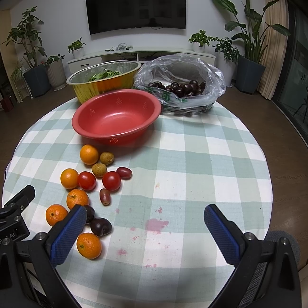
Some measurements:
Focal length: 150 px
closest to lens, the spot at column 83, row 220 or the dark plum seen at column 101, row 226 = the spot at column 83, row 220
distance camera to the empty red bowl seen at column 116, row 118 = 0.363 m
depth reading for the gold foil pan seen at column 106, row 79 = 0.319 m
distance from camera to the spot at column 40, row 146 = 0.303 m
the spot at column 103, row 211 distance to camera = 0.207 m
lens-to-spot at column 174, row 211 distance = 0.211 m
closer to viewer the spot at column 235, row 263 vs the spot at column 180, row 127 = the spot at column 235, row 263
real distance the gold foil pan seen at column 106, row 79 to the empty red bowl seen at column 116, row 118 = 0.108 m
